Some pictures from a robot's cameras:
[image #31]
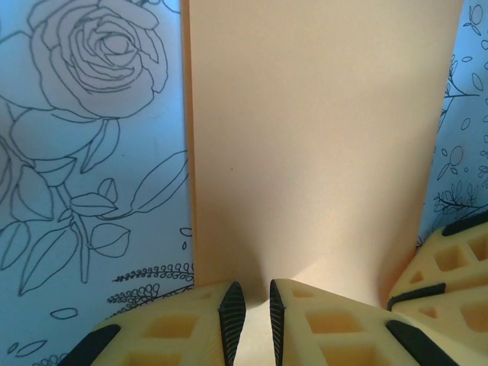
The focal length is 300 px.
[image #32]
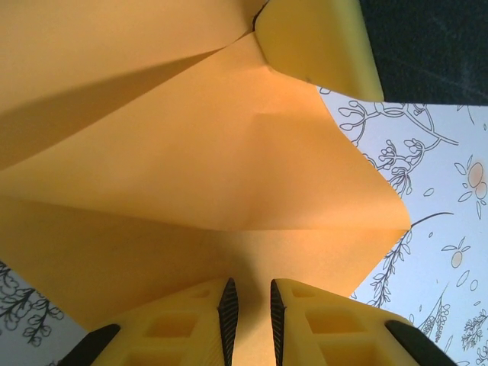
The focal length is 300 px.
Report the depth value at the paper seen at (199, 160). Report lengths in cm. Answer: 9
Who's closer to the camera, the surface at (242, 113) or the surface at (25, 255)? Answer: surface at (25, 255)
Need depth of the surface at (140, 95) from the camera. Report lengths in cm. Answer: 8
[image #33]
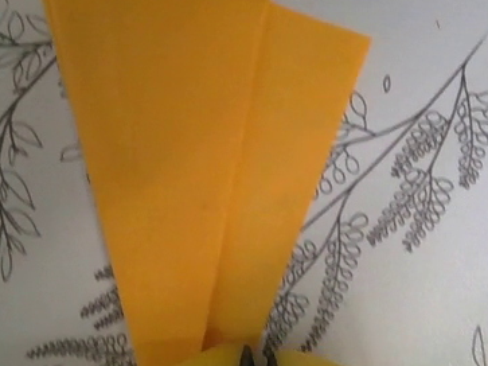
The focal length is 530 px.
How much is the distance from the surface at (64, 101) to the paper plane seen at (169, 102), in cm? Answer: 2
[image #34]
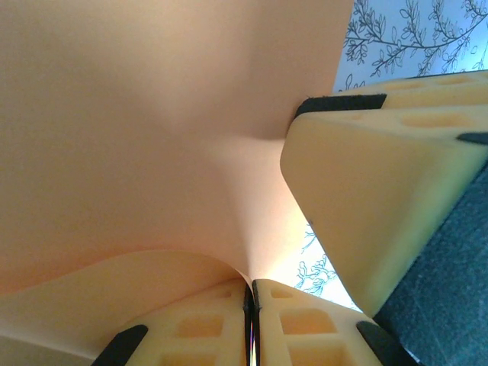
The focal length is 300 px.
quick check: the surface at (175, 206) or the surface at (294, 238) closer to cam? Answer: surface at (175, 206)
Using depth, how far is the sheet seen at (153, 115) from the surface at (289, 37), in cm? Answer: 4
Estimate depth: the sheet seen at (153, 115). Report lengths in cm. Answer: 6
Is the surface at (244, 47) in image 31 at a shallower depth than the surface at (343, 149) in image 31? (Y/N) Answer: Y
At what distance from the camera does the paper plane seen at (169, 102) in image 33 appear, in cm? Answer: 10
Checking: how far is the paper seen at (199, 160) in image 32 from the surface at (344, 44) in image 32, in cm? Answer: 5
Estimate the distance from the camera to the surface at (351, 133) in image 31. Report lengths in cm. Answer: 10
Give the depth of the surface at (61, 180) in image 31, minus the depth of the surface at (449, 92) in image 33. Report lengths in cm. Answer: -3
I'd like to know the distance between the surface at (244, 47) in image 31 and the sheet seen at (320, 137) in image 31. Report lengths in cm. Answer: 4
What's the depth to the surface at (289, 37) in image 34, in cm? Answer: 7
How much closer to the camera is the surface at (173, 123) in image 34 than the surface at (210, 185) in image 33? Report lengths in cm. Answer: 4
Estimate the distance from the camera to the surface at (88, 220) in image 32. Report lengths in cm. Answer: 7
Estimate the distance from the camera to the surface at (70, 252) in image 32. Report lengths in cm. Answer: 7
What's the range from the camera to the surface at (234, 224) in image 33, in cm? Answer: 10
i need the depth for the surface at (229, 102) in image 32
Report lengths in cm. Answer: 9
